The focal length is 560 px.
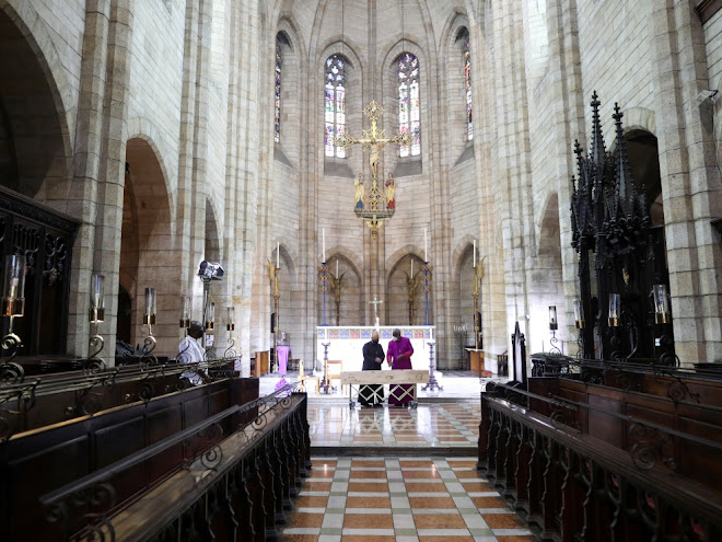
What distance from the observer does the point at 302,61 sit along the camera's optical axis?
77.0 ft

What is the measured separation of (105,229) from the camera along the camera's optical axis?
7616 mm

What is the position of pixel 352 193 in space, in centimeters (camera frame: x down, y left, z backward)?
(-330, 34, -2361)

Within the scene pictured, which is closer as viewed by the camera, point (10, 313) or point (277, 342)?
point (10, 313)

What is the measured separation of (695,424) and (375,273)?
19.6m

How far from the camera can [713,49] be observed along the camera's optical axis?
683 cm

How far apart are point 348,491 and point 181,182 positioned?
791 centimetres

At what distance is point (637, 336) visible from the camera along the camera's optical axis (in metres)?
8.13

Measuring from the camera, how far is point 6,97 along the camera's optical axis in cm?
705

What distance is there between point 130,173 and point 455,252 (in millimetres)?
14204

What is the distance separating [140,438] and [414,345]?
11.2m

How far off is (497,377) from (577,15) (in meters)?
9.65

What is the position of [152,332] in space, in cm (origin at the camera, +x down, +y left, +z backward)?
(116, 393, -1060)

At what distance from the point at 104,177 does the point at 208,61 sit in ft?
18.4

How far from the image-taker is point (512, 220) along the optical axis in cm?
1507

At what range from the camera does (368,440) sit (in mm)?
7098

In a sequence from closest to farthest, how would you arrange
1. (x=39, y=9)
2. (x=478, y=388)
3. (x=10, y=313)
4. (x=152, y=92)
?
(x=10, y=313) < (x=39, y=9) < (x=152, y=92) < (x=478, y=388)

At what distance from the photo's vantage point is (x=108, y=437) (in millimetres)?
3413

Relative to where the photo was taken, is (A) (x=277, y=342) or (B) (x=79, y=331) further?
(A) (x=277, y=342)

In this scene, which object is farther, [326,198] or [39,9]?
[326,198]

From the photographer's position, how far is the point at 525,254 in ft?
47.8

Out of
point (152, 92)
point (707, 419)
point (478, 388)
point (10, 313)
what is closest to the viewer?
point (707, 419)

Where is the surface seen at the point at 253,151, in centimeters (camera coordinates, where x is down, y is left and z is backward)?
(-358, 322, -1675)
